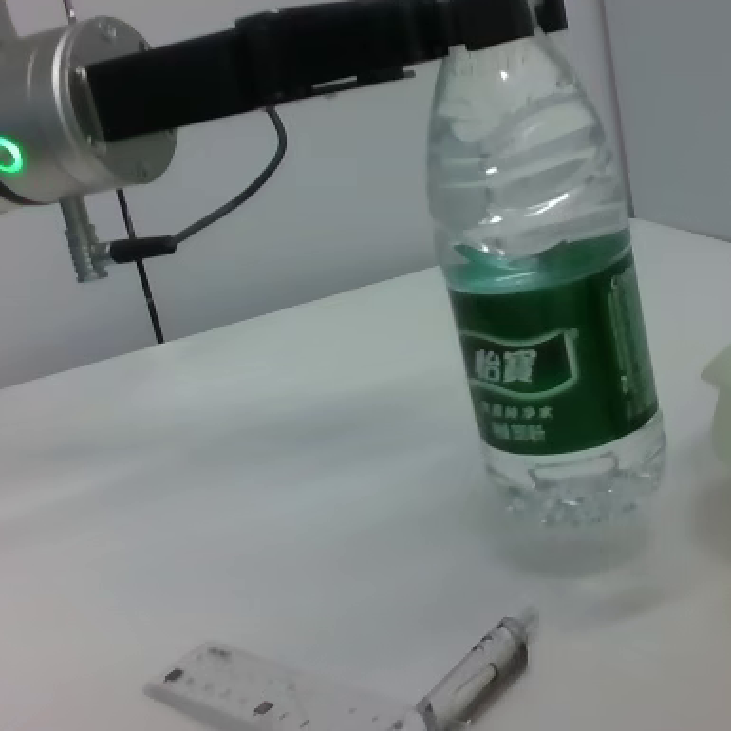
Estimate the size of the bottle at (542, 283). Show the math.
Real span ≈ 15.3 cm
Edge pixels: (502, 47), (584, 522)
Span in pixels = √((584 - 502)² + (522 - 47)²) = 482 px
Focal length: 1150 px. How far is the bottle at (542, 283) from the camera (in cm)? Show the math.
Distance from the camera = focal length · real span / span in pixels = 1150 · 15.3 / 482 = 36.5 cm
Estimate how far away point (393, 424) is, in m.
0.558
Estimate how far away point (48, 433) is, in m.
0.628
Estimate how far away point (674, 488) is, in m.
0.449
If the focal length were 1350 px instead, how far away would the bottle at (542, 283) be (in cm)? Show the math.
Distance from the camera = focal length · real span / span in pixels = 1350 · 15.3 / 482 = 42.9 cm
